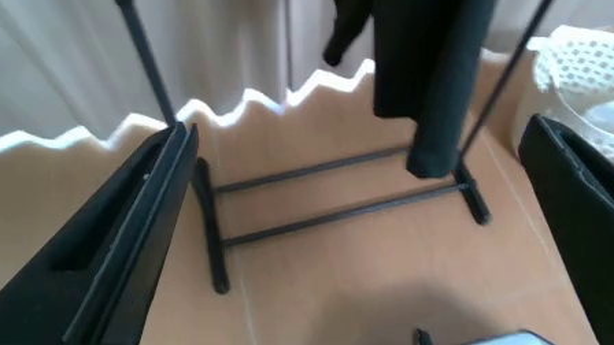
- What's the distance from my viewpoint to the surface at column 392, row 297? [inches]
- 47.0 inches
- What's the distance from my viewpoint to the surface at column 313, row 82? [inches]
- 61.0 inches
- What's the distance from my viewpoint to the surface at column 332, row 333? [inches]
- 45.2 inches
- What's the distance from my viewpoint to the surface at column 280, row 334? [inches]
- 45.2 inches
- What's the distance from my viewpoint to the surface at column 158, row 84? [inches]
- 30.0 inches
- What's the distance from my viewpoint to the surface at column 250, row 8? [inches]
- 46.4 inches
